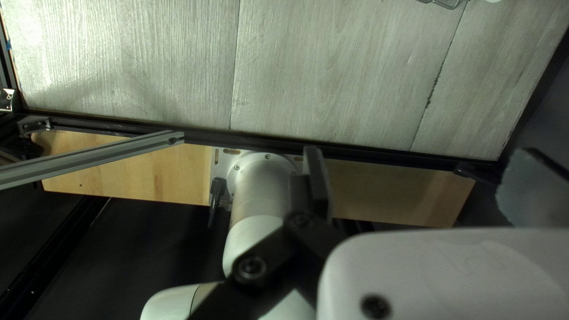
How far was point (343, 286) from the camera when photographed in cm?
7.1

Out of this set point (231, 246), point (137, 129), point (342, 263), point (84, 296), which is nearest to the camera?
point (342, 263)

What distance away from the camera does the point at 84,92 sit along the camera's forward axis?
1.560 ft

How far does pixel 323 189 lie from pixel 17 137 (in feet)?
1.73

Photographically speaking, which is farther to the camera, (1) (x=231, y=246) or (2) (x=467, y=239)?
(1) (x=231, y=246)

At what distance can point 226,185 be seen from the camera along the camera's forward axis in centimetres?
55.9

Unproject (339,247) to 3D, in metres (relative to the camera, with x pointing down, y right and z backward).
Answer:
(0.023, 0.015, -0.082)

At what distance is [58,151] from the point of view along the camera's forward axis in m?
0.52

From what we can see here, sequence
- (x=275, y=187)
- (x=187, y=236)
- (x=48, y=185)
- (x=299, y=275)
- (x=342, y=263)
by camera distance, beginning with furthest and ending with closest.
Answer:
(x=187, y=236) → (x=48, y=185) → (x=275, y=187) → (x=299, y=275) → (x=342, y=263)

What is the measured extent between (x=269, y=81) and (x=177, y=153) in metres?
0.20

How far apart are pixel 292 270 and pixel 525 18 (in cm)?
53.9

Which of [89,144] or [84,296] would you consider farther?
[84,296]

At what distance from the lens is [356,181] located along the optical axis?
1.890 ft

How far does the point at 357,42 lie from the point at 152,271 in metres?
0.58

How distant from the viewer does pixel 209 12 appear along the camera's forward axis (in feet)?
1.41

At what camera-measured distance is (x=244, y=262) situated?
0.317 ft

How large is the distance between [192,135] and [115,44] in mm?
163

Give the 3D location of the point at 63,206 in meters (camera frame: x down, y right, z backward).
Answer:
(0.125, -0.557, -0.820)

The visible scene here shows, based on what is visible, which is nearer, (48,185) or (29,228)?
(48,185)

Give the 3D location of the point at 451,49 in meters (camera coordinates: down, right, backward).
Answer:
(-0.157, 0.250, -0.465)

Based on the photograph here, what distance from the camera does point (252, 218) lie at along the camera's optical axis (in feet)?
1.29

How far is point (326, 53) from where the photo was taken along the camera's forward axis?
0.46 meters

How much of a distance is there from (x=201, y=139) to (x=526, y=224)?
17.22 inches
